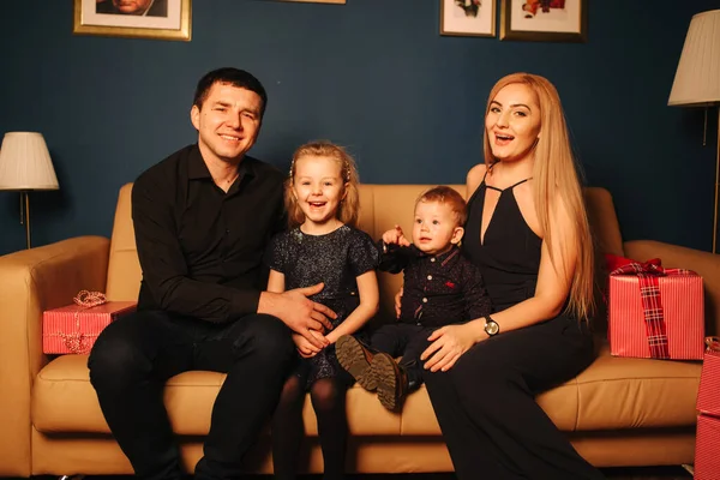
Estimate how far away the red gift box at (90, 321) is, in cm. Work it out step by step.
Opposite edges: (44, 311), (128, 311)
Actual span ≈ 27.4 cm
Span in the image = 128 − 44 = 84 px
Focal length ≈ 670 px
Depth = focal length × actual span ÷ span in the image = 670 × 27.4 ÷ 84 = 218.5 cm
